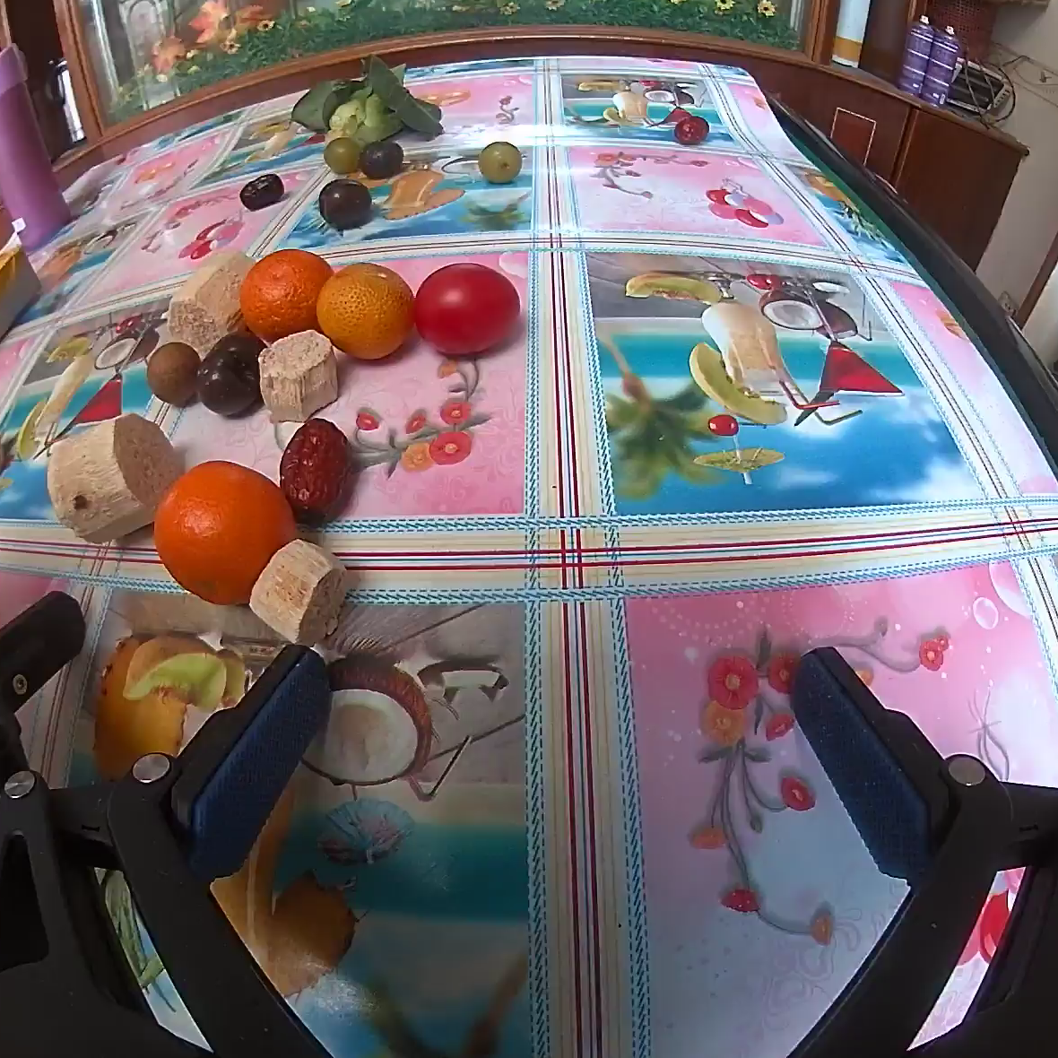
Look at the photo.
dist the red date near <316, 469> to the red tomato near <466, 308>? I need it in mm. 65
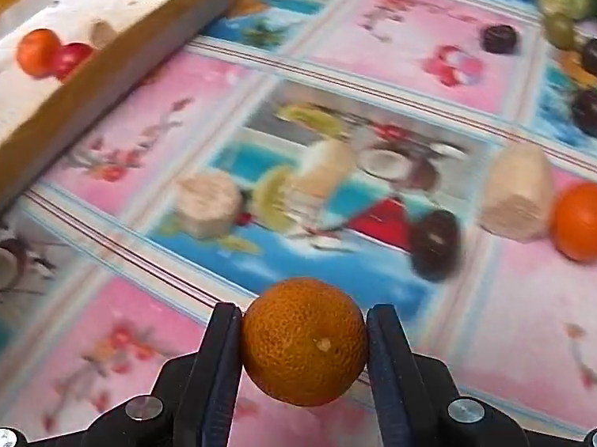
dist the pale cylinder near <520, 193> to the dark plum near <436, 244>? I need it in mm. 42
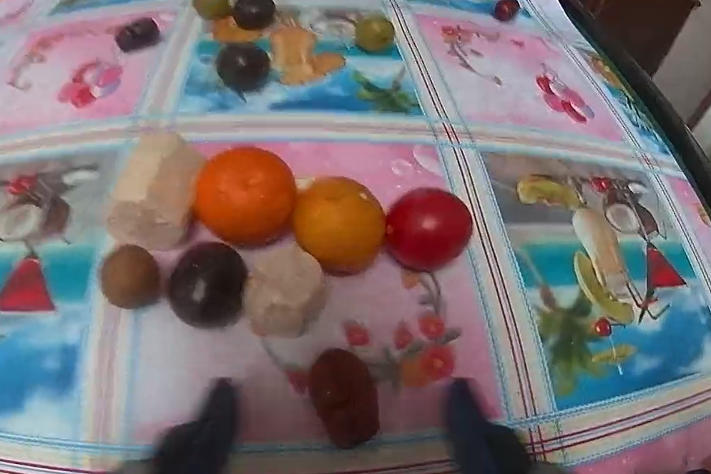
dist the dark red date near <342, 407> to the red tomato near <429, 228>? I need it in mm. 66
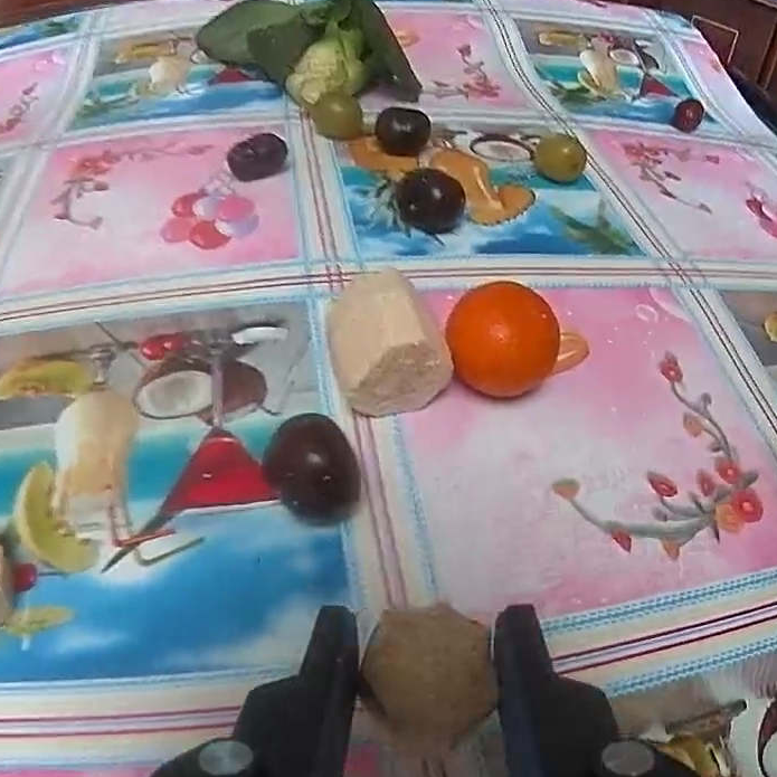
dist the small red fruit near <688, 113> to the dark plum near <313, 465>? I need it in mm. 353
